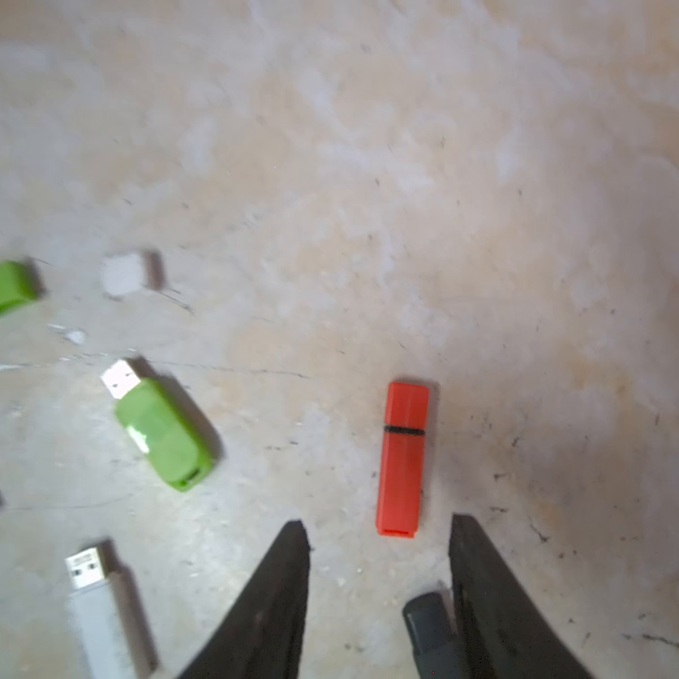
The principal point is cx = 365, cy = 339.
**Question:** Starting at the gripper's fingertips, how far do you go along each camera axis (x right, y down, z forward) to get to the red usb drive? Answer in inches as x, y, z.
**Answer:** (0.5, -1.0, 2.4)

